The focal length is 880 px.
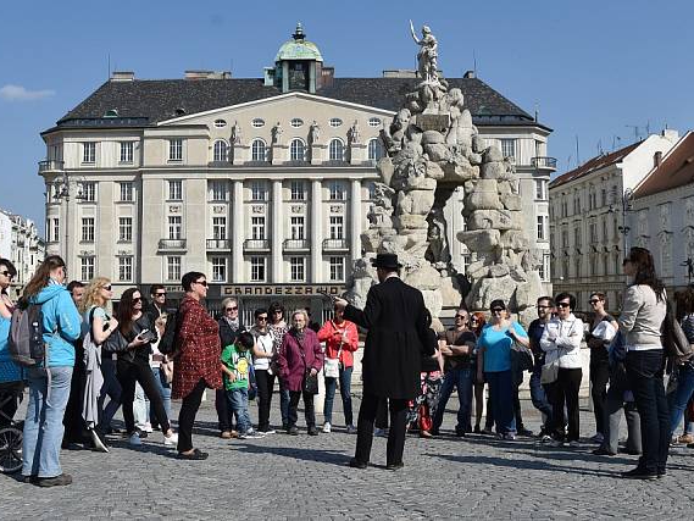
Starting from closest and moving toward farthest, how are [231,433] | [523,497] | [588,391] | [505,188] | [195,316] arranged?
[523,497] → [195,316] → [231,433] → [588,391] → [505,188]

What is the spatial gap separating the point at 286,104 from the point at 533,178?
19564 millimetres

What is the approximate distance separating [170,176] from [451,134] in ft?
160

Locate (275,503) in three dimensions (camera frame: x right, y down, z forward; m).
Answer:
(-0.56, 1.89, 6.85)

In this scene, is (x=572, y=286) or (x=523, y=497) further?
(x=572, y=286)

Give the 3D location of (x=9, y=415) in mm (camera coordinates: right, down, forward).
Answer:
(-3291, 1509, 8467)

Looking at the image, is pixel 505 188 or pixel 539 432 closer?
pixel 539 432

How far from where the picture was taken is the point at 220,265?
65.7 metres

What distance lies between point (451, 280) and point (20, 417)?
993 cm

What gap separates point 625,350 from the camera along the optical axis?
839 centimetres

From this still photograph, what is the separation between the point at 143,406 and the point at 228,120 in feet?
189

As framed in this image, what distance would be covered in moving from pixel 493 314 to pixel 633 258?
3046 millimetres

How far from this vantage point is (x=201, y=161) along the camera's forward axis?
65531 mm

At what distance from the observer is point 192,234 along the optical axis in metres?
65.0

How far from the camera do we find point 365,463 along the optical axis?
8.38m

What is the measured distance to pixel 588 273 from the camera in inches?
2866

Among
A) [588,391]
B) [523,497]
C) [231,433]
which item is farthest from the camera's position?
[588,391]

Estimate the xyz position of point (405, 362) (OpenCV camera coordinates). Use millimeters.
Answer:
(549, 963, 8298)

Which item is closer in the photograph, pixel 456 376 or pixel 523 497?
pixel 523 497

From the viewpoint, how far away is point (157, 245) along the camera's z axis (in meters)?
65.2

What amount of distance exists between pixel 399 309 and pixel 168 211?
59210mm

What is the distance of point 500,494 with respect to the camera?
7248 millimetres

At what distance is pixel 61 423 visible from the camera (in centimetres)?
755
